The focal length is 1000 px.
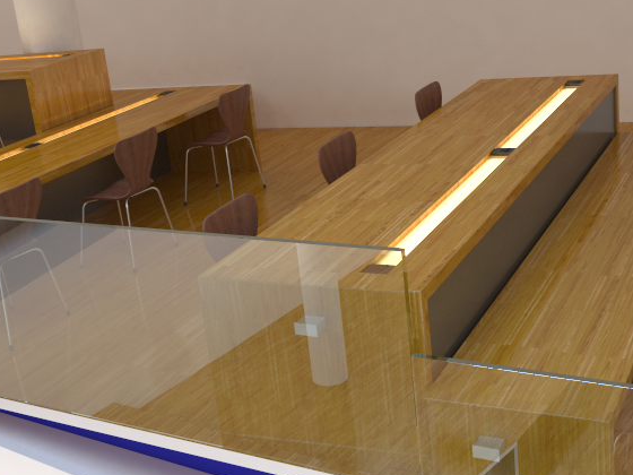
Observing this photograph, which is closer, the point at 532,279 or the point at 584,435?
the point at 584,435

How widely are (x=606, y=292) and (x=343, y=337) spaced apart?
1.11m

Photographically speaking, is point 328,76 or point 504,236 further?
point 328,76

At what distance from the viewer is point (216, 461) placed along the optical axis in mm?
3751

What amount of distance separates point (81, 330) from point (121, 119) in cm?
280

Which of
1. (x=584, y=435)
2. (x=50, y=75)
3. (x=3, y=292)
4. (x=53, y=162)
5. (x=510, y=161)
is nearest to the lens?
(x=584, y=435)

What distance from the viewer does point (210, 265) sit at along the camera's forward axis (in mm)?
3145

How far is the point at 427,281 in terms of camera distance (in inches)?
118

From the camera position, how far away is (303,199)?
6159mm

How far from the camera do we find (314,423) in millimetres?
3146

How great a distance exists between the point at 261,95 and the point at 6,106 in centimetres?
214

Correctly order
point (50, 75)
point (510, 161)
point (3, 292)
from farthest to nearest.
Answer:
point (50, 75)
point (510, 161)
point (3, 292)

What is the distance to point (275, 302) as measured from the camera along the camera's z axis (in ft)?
10.1

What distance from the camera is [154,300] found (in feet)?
10.9

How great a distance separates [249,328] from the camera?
3152 millimetres

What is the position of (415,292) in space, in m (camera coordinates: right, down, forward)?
(0.28, 0.16, 2.95)

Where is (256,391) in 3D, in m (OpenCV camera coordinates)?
(-0.20, 0.50, 3.23)

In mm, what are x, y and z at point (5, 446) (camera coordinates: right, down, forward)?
(-1255, 843, 3955)

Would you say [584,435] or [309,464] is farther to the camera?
[309,464]

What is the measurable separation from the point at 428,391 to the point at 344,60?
5.25 m

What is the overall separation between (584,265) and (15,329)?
216 cm

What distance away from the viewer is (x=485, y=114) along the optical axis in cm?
504

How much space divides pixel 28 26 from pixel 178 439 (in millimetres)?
4253
